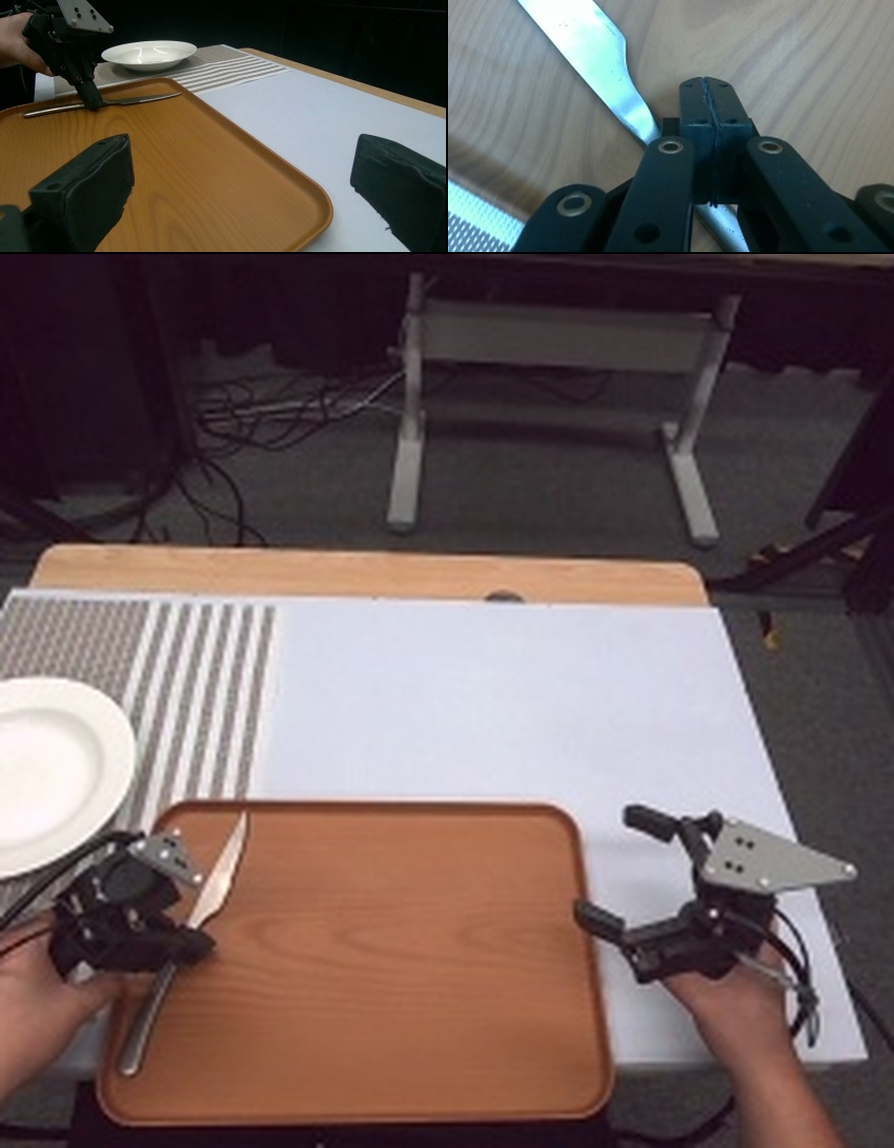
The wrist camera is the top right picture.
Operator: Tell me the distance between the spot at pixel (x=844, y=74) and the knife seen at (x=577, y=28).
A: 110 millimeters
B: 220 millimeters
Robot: A: 110 millimeters
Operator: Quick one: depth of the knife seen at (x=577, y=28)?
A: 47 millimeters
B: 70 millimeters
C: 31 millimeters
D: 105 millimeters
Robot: D: 105 millimeters
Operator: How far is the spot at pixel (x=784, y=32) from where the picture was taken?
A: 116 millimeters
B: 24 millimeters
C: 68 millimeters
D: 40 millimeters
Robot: A: 116 millimeters
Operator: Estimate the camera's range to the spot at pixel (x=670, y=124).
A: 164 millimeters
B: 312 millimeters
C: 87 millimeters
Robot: C: 87 millimeters
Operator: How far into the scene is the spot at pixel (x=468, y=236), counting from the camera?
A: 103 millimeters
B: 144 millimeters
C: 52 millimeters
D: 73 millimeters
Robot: A: 103 millimeters
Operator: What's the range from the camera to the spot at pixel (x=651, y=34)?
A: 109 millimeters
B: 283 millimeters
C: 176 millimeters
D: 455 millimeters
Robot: A: 109 millimeters
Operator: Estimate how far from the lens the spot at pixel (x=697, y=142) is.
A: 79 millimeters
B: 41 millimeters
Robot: A: 79 millimeters
